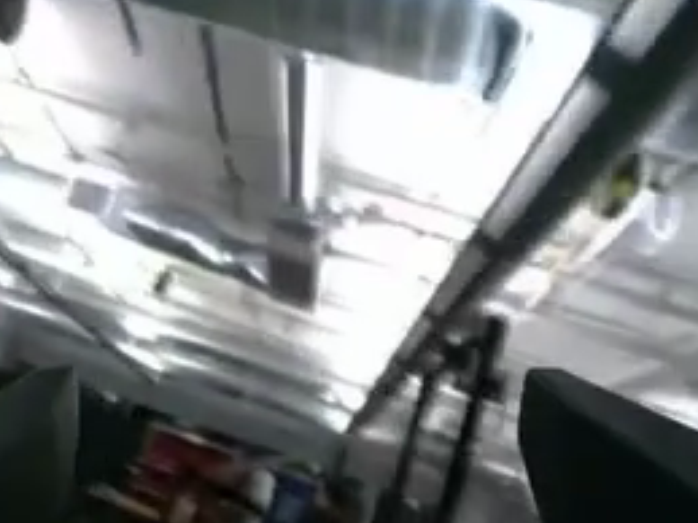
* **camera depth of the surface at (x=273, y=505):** 3334 millimetres
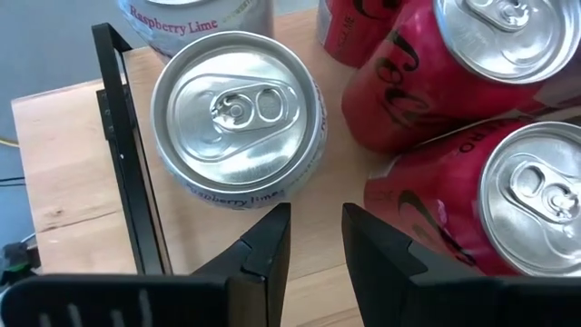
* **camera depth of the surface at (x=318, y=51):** 226 millimetres
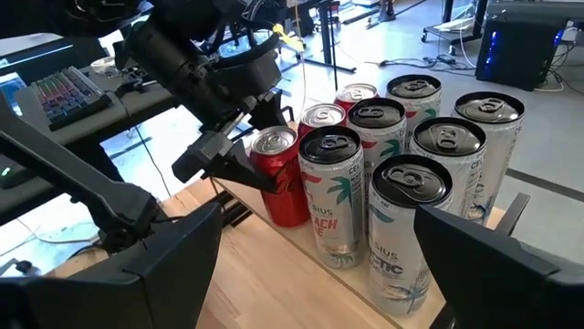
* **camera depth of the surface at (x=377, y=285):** 270 millimetres
